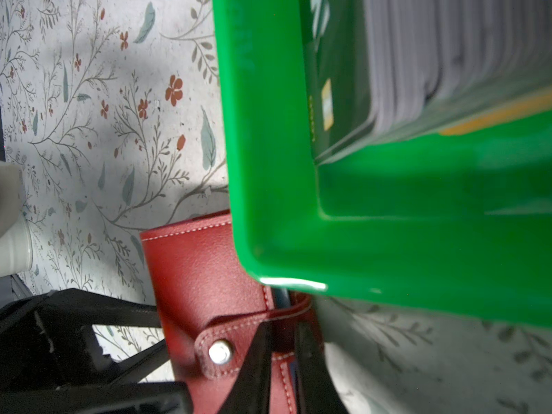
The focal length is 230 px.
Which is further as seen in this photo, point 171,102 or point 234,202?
point 171,102

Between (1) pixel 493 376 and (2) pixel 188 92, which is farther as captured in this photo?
(2) pixel 188 92

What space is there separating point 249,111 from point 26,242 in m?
0.470

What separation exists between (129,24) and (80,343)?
187 mm

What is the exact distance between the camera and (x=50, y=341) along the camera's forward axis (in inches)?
5.03

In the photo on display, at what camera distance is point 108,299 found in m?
0.137

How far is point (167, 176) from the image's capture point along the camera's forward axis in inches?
5.99

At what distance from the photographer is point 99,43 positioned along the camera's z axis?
0.185 metres

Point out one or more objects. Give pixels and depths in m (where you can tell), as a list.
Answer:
- credit cards (466, 53): 0.030 m
- metal snap (220, 352): 0.098 m
- green tray (431, 233)
- snap tab strap (251, 318): 0.095 m

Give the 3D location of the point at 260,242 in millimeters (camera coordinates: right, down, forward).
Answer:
(-4, 9, 66)

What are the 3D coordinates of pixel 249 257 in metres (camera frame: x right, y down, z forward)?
(-0.007, 0.013, 0.064)

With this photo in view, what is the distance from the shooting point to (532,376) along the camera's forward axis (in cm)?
6.4

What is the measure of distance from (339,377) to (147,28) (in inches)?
8.31

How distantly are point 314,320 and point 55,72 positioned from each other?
0.330m

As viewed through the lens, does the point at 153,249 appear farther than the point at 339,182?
Yes

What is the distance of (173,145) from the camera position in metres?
0.145

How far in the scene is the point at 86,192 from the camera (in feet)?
0.748

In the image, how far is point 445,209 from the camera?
6.9 centimetres
